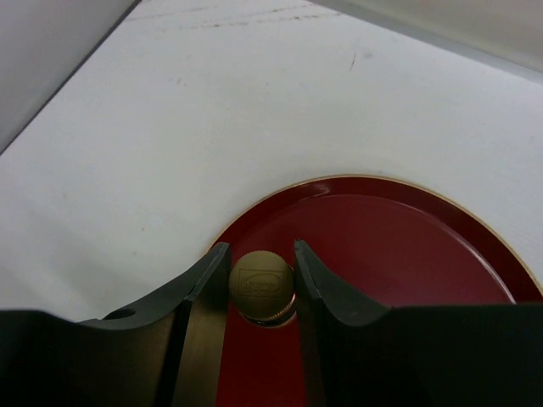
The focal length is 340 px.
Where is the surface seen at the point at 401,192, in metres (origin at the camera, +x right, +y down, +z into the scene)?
(0.116, -0.012, 0.301)

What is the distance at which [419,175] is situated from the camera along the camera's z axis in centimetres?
32.3

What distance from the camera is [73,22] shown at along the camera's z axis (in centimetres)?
44.7

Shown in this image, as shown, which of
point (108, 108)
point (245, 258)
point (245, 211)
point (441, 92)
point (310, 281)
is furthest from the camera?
point (108, 108)

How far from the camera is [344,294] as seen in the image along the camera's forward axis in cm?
8.6

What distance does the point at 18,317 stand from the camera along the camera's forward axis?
33mm

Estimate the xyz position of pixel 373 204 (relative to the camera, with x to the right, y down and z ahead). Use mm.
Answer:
(94, -2, 313)

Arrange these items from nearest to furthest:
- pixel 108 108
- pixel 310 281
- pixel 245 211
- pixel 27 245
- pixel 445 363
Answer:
pixel 445 363 < pixel 310 281 < pixel 245 211 < pixel 27 245 < pixel 108 108

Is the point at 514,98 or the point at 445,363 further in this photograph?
the point at 514,98

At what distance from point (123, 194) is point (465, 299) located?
335 mm

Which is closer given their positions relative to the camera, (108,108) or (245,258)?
(245,258)

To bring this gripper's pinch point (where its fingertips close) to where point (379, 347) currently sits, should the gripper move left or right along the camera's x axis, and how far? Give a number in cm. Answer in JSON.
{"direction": "right", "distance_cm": 1.8}

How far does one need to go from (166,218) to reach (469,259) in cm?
28.2

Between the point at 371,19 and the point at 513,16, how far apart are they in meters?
0.146

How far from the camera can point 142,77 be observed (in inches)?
15.43

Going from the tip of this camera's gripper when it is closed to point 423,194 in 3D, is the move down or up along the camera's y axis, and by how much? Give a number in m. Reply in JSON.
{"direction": "up", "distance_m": 0.030}

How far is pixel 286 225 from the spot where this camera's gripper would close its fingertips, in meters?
0.164

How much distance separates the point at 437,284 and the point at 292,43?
0.999 feet

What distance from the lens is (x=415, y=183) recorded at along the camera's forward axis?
0.321 m

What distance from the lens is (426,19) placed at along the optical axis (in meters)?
0.390

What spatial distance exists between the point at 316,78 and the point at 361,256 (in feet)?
0.668

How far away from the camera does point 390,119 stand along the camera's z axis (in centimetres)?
34.7

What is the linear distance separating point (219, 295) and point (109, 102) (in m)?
0.350

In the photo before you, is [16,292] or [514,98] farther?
[514,98]

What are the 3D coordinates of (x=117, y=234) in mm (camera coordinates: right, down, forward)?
(-153, 27, 326)

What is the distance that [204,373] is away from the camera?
0.314 ft

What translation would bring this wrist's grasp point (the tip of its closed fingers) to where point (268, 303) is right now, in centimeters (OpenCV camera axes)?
(0.3, 1.8, -2.1)
